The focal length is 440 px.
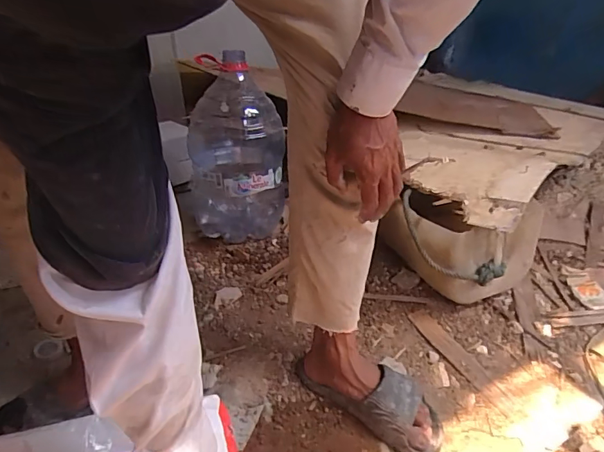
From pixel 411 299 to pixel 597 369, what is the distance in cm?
39.0

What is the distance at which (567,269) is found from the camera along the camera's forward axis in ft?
3.797

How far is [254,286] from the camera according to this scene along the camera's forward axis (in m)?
1.035

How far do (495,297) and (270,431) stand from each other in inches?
24.10

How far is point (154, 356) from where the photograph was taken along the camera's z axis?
38.3cm

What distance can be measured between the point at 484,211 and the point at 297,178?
1.420 feet

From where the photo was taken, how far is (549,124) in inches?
64.53

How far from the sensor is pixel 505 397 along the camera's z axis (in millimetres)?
823

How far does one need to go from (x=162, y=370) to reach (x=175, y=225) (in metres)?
0.130

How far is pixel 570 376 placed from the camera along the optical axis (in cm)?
88.4

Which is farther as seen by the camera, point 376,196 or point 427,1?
point 376,196

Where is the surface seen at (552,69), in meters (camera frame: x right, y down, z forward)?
(1.144, -0.718, 2.032)

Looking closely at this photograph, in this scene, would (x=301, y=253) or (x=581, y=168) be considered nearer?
(x=301, y=253)

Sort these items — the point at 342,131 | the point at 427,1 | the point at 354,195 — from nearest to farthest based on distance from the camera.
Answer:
the point at 427,1, the point at 342,131, the point at 354,195

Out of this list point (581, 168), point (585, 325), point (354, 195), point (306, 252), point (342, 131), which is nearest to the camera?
point (342, 131)

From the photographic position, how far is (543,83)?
2.054 meters

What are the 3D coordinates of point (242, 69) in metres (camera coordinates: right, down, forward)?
(-0.141, -0.371, 1.054)

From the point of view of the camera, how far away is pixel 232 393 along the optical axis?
77.9 cm

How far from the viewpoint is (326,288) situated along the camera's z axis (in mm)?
708

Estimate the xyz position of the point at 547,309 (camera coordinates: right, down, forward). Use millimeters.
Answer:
(573, 195, 1039)

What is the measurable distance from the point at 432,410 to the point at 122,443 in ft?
1.667

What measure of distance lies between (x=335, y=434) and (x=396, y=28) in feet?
2.035

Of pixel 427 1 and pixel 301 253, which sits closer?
pixel 427 1
